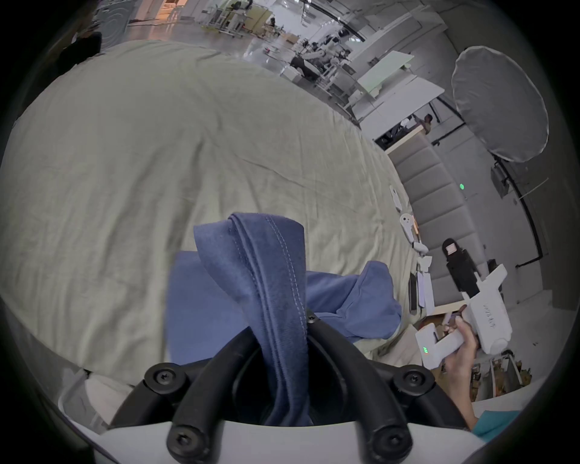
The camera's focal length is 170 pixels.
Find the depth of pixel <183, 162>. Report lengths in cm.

20.4 cm

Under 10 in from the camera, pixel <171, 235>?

yes

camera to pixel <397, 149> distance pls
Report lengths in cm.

101.9 cm

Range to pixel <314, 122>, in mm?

516 mm

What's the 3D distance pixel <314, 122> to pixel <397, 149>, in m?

0.898 m

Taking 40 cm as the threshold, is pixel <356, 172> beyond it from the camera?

yes

